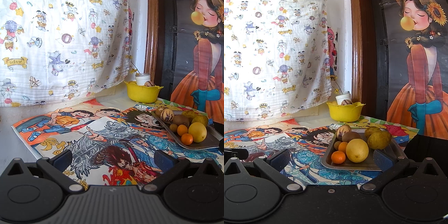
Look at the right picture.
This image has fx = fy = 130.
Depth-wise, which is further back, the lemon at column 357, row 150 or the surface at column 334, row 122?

The surface at column 334, row 122.

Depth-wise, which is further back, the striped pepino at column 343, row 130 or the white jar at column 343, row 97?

The white jar.

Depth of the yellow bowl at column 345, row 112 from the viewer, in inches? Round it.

Around 26 in.

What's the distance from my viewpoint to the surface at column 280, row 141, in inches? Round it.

Around 15 in.

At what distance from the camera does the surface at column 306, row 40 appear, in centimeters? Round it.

Around 57 cm.

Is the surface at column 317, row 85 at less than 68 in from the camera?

Yes.

